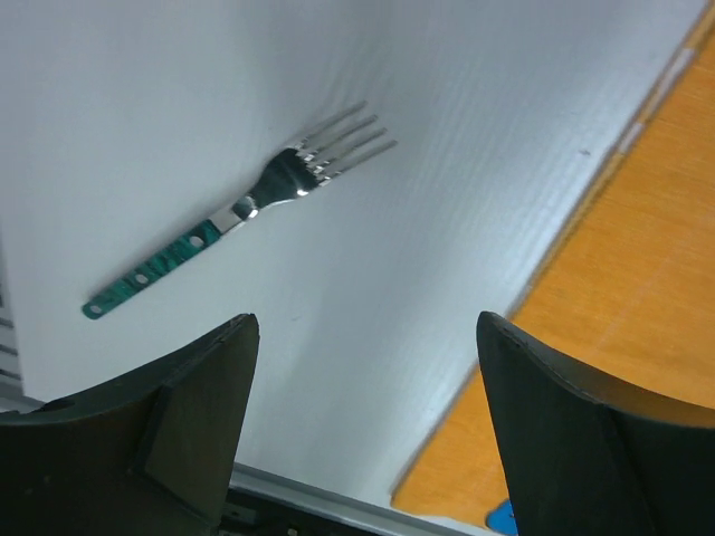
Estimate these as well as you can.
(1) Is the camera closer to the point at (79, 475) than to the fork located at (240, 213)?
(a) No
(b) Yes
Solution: (b) Yes
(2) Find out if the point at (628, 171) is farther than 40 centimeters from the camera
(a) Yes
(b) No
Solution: (b) No
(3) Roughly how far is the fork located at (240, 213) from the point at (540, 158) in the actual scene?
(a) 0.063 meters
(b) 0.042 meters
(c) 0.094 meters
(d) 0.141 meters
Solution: (d) 0.141 meters
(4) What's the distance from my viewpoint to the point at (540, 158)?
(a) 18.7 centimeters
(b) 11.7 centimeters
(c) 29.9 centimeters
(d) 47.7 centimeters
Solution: (a) 18.7 centimeters
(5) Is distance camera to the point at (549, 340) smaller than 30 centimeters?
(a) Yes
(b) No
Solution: (a) Yes
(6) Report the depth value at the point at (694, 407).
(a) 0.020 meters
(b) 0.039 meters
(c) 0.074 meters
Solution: (c) 0.074 meters
